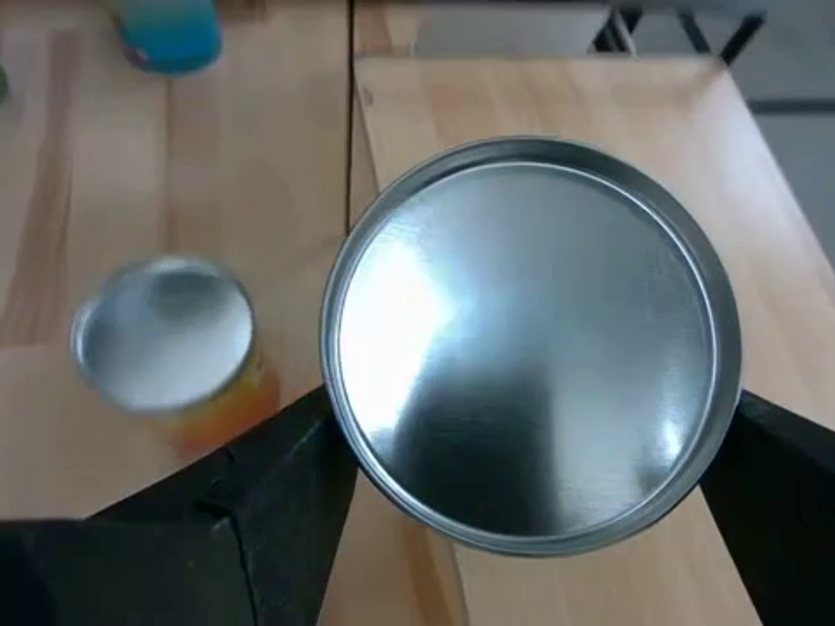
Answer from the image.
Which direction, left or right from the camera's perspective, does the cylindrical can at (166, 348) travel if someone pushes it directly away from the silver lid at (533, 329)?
left

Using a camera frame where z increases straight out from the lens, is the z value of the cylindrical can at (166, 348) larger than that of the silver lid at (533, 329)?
yes

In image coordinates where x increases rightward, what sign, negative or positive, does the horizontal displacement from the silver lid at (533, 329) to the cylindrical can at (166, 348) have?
negative

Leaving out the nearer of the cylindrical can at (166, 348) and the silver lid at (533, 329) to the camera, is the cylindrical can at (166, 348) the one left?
yes

